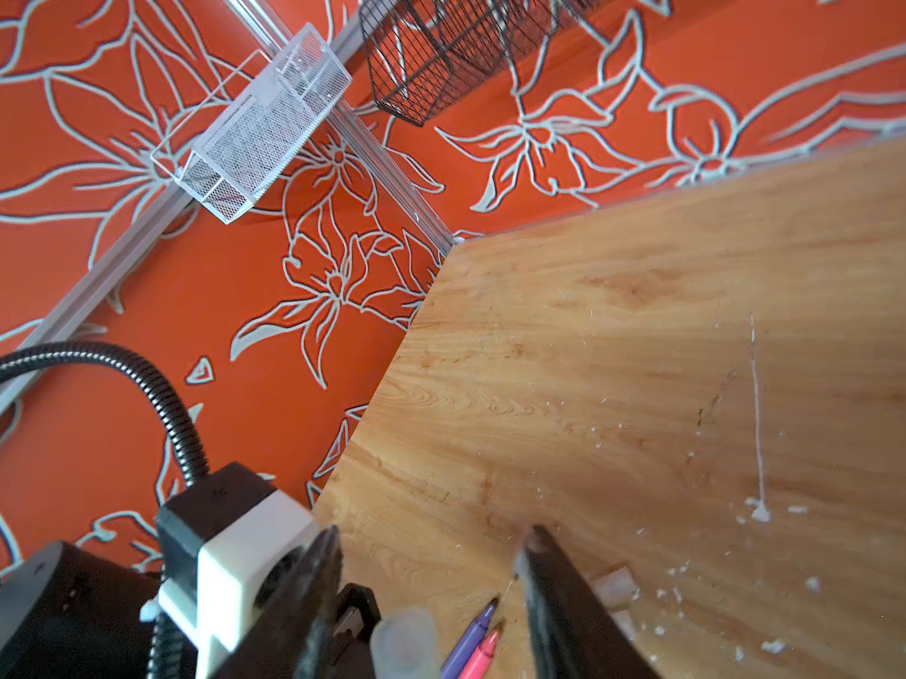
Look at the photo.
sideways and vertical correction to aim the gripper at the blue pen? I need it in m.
0.040m right / 0.305m down.

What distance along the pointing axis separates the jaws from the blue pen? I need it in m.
0.131m.

